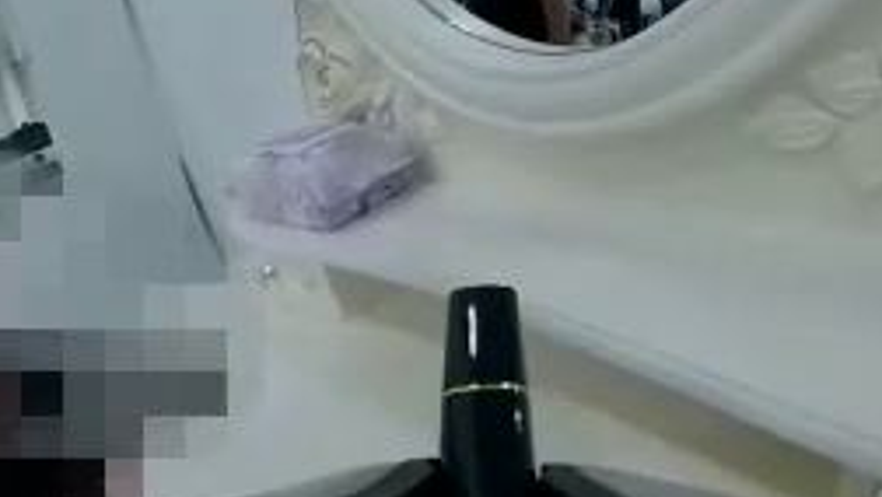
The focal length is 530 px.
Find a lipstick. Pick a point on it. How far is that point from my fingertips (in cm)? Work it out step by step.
Where the fingertips would meet: at (465, 454), depth ~ 10.7 cm
Lipstick: at (484, 400), depth ~ 11.5 cm
Forward = object depth - fingertip depth = 11.5 - 10.7 = 0.8 cm
Right of the fingertips ~ 0.4 cm
Down from the fingertips ~ -0.9 cm
Total distance = sqrt(forward**2 + right**2 + down**2) = sqrt(0.8**2 + 0.4**2 + (-0.9)**2) = 1.3 cm
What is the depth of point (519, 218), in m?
0.349
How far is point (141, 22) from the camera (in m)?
1.019
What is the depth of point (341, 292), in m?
0.434
